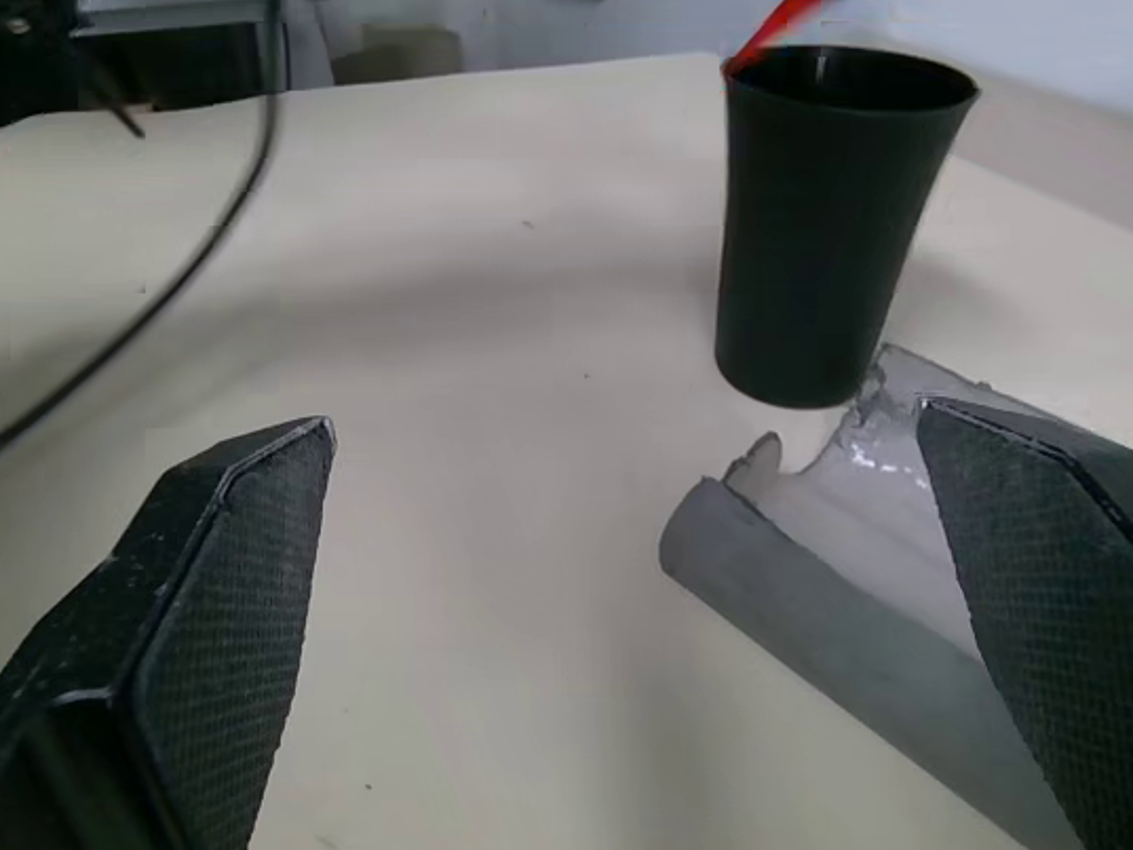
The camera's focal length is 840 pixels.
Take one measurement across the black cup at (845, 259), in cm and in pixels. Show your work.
Physical size: about 12.8 cm
Opposite edges: (841, 401), (853, 49)
Size in the image = sqrt((853 - 841)^2 + (401 - 49)^2) = 352 px
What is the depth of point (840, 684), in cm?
20.6
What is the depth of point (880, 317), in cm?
30.2
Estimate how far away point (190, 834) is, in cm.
6.3
